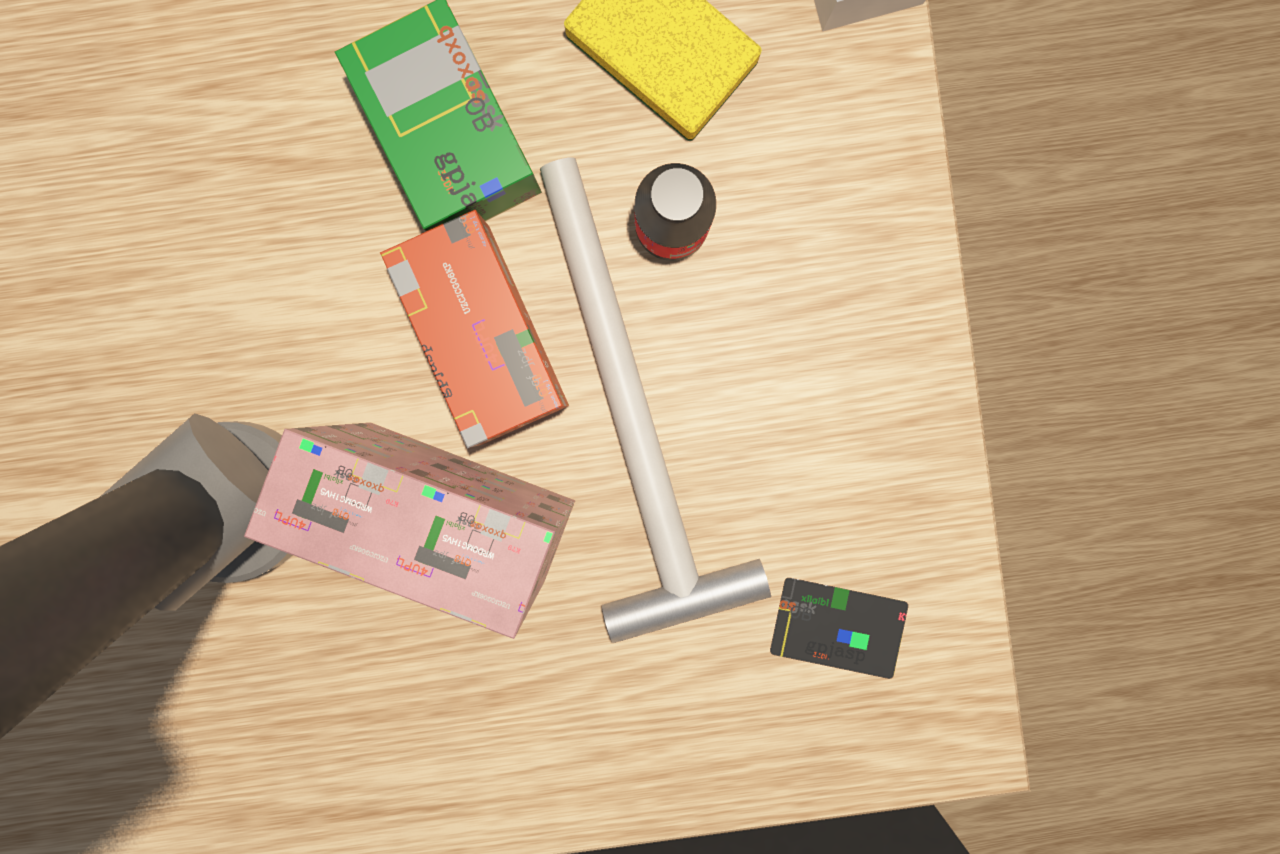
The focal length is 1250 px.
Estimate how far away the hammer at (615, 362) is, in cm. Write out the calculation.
Real size ≈ 31.4 cm
Edges: (556, 160), (691, 619)
Size in pixels = √((691 - 556)² + (619 - 160)²) = 478 px
Depth = focal length × real size / size in pixels = 1250 × 31.4 / 478 = 82.1 cm
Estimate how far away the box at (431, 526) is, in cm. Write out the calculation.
Real size ≈ 15.2 cm
Edges: (271, 465), (548, 571)
Size in pixels = √((548 - 271)² + (571 - 465)²) = 297 px
Depth = focal length × real size / size in pixels = 1250 × 15.2 / 297 = 64.0 cm
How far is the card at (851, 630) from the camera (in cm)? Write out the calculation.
Real size ≈ 8.6 cm
Edges: (777, 615), (900, 640)
Size in pixels = √((900 - 777)² + (640 - 615)²) = 126 px
Depth = focal length × real size / size in pixels = 1250 × 8.6 / 126 = 85.3 cm
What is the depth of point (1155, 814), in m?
1.671
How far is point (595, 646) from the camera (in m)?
0.849
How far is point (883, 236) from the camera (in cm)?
84.3
